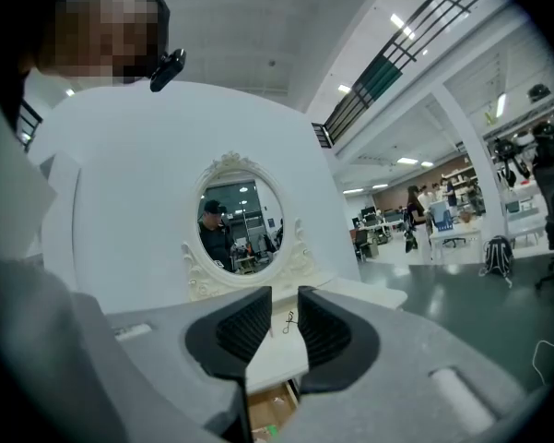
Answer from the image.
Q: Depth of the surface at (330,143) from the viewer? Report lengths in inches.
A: Estimated at 119.6 in.
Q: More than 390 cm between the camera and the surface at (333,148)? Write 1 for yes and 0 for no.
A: 0
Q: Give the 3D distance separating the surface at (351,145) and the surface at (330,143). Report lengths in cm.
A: It comes to 70.4 cm.
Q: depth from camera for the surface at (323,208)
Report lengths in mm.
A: Roughly 852 mm from the viewpoint.
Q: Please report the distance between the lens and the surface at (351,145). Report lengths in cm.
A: 247.3 cm from the camera.
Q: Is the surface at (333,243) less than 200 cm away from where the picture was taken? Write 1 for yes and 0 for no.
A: 1
